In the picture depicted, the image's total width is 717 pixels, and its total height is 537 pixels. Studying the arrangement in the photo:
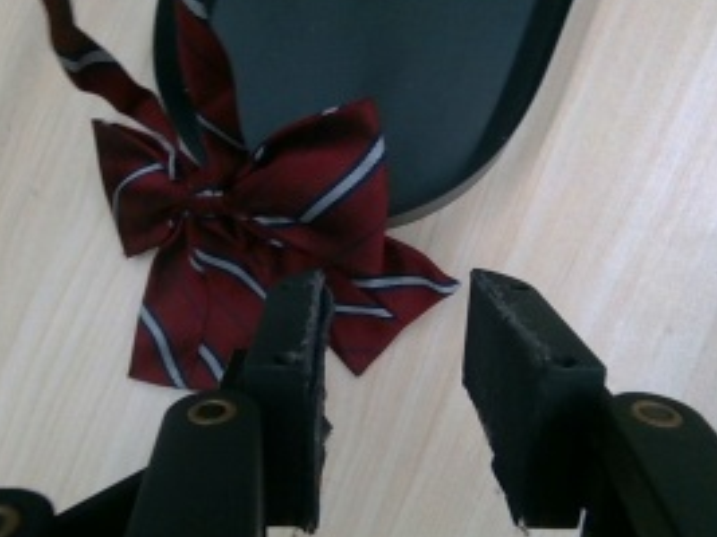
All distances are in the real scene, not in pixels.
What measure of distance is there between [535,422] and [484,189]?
6.94 inches

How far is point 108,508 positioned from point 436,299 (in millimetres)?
172

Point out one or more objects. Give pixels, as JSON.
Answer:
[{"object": "striped bow tie", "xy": [240, 234]}]

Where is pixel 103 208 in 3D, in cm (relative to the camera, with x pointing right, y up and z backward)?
(-11.6, 2.7, -26.2)

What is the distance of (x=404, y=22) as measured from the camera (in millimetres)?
247

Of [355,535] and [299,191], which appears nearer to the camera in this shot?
[299,191]

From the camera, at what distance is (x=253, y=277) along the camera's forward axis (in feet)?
0.783

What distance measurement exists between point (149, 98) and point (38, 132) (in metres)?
0.116

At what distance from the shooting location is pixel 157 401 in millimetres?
254

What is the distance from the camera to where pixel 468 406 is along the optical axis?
0.776 ft

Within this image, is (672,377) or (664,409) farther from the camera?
(672,377)

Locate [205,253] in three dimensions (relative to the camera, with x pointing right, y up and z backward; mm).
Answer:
(-61, 6, -232)

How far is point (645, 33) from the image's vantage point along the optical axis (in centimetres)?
23.8

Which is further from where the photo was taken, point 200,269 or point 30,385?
point 30,385

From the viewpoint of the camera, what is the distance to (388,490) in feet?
0.784

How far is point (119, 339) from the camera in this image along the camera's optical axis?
0.258m

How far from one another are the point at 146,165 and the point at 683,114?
214mm

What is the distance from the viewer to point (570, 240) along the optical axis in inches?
9.29
